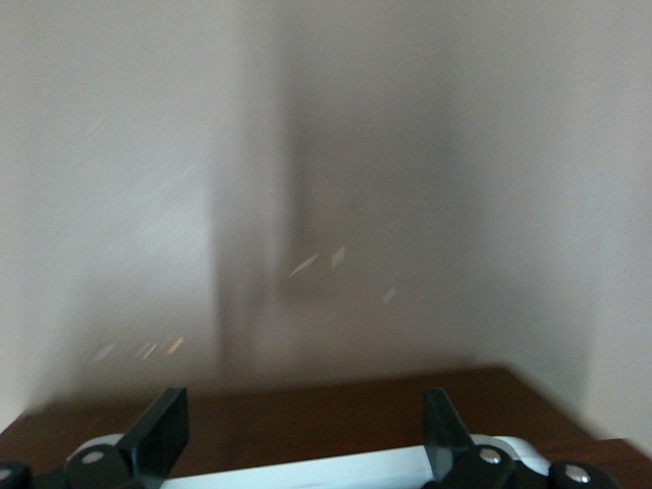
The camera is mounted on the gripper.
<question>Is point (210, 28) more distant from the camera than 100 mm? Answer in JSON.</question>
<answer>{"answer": true}</answer>
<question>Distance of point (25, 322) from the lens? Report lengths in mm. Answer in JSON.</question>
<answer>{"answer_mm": 241}</answer>
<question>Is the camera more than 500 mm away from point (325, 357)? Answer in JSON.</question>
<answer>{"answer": false}</answer>
